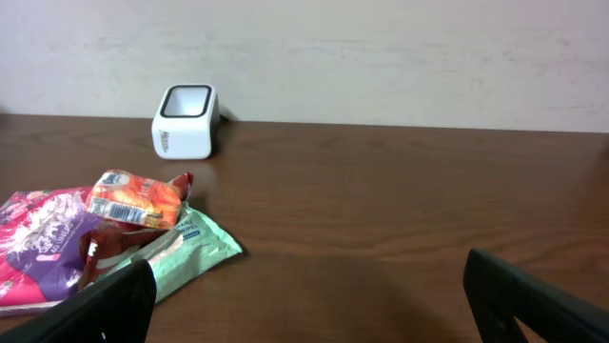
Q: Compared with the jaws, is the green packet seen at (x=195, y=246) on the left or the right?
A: Left
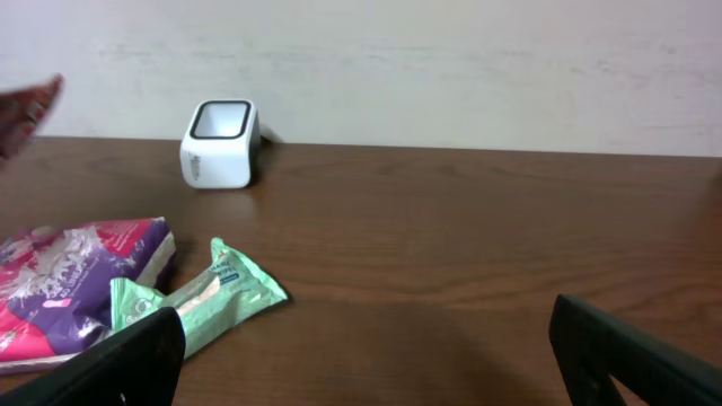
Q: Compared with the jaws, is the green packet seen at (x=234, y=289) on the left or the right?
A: Left
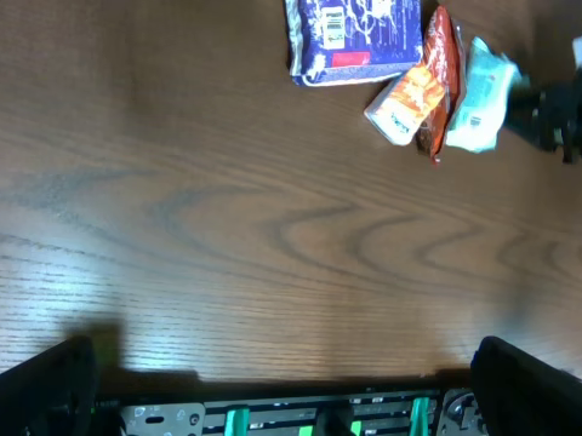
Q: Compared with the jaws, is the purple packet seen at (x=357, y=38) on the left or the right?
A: Right
